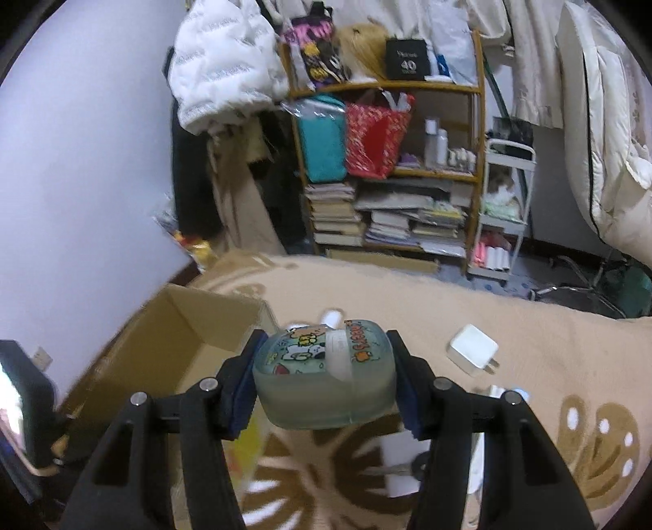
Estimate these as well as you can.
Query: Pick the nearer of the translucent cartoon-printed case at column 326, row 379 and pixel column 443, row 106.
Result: The translucent cartoon-printed case at column 326, row 379.
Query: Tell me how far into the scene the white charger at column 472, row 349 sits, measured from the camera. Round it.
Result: 24 cm.
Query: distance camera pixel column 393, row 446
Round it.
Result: 17 cm.
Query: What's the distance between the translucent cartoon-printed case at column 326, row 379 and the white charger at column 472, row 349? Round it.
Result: 24 cm.
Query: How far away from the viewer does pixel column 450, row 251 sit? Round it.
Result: 93 cm.
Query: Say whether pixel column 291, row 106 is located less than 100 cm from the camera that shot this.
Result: Yes.
